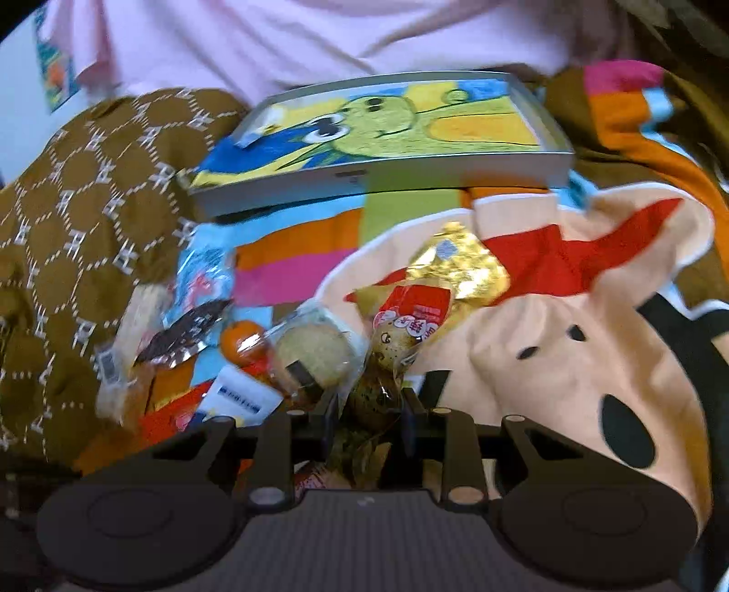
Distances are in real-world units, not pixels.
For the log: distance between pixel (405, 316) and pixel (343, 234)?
13.8 centimetres

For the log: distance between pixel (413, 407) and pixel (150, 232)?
33.0 centimetres

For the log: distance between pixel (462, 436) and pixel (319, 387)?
11.5 centimetres

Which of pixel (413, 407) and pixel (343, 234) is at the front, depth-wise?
pixel (413, 407)

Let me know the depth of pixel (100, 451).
17.8 centimetres

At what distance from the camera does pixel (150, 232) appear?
29.7 centimetres

